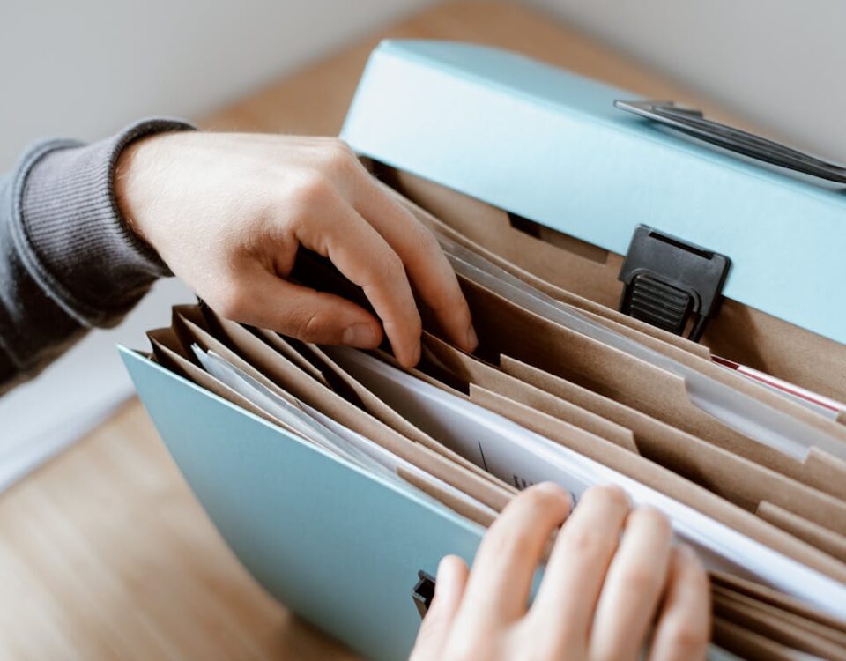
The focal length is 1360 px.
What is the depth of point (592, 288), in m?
0.649
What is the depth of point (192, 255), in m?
0.612
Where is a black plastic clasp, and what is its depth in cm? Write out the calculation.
Location: (671, 282)
Endpoints: (627, 253), (716, 312)
Size in the image = sqrt((716 - 627)^2 + (312 - 253)^2) = 107 px
Real size: about 4.8 cm
Depth = focal length * real size / size in the image = 1360 * 4.8 / 107 = 61.0 cm
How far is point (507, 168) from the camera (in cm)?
64.6
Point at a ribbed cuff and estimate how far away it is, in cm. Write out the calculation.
Location: (85, 226)
Endpoints: (74, 142), (95, 325)
Size in the image = sqrt((95 - 74)^2 + (325 - 142)^2) = 184 px
Real size: about 9.5 cm
Depth = focal length * real size / size in the image = 1360 * 9.5 / 184 = 70.2 cm
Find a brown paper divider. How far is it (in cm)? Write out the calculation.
Location: (359, 421)
Endpoints: (180, 318), (508, 501)
Size in the image = sqrt((508 - 180)^2 + (501 - 318)^2) = 376 px
Real size: about 14.8 cm
Depth = focal length * real size / size in the image = 1360 * 14.8 / 376 = 53.5 cm
